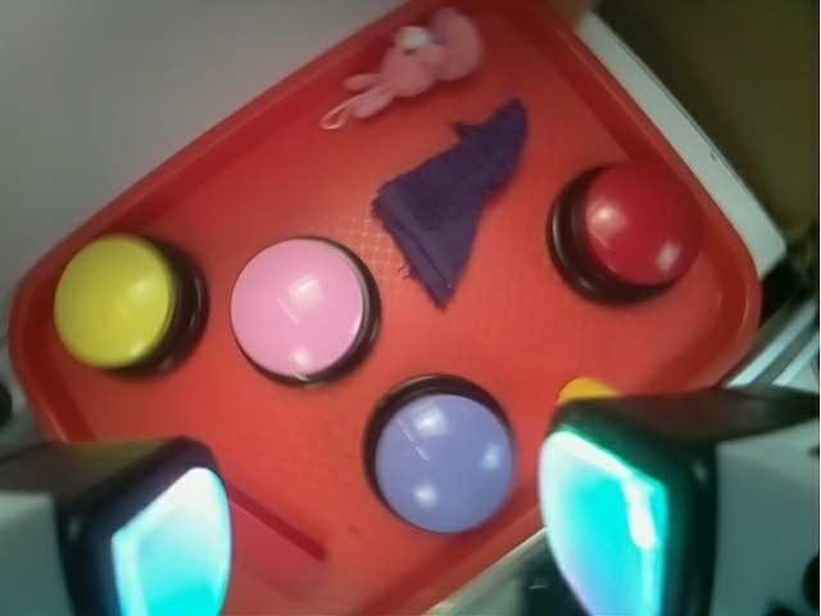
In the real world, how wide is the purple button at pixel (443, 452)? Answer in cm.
7.6 cm.

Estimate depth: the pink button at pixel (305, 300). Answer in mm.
232 mm.

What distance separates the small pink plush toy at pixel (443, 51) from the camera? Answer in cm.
23.9 cm.

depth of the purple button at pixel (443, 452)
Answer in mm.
220 mm.

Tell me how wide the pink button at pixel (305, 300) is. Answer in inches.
3.2 in.

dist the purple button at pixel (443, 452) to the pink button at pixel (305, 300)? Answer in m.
0.109 m.

